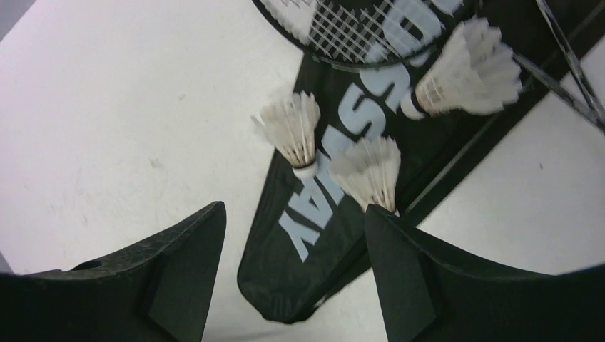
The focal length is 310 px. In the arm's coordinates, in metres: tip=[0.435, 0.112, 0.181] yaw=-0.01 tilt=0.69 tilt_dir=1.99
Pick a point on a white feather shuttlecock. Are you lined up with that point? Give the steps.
White feather shuttlecock: at (364, 169)
Going straight down, the gripper lands at: (351, 148)
Gap right in the picture: about 0.015 m
Gap up in the picture: about -0.016 m
Picture right, in the arm's axes = (cos(yaw), sin(yaw)) = (cos(-0.01), sin(-0.01)) = (1.000, -0.010)
Picture up, in the arm's axes = (-sin(yaw), cos(yaw)) = (0.010, 1.000)
Move = gap right * picture right + gap up * picture up = 0.015 * (1.000, -0.010) + (-0.016) * (0.010, 1.000) = (0.015, -0.016) m
Target = tip + move = (0.435, 0.112) + (0.015, -0.016) = (0.450, 0.096) m
Length of the move = sqrt(0.015^2 + (-0.016)^2) = 0.022 m
Lined up (within 0.02 m)? 0.022 >= 0.02, so no
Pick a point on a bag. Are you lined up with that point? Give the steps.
Bag: at (305, 258)
Going straight down, the gripper lands at: (351, 148)
Gap right in the picture: about -0.048 m
Gap up in the picture: about -0.133 m
Picture right, in the arm's axes = (cos(yaw), sin(yaw)) = (cos(-0.01), sin(-0.01)) = (1.000, -0.010)
Picture up, in the arm's axes = (-sin(yaw), cos(yaw)) = (0.010, 1.000)
Move = gap right * picture right + gap up * picture up = -0.048 * (1.000, -0.010) + (-0.133) * (0.010, 1.000) = (-0.049, -0.133) m
Target = tip + move = (0.435, 0.112) + (-0.049, -0.133) = (0.386, -0.021) m
Length of the move = sqrt((-0.049)^2 + (-0.133)^2) = 0.142 m
Lined up (within 0.02 m)? 0.142 >= 0.02, so no
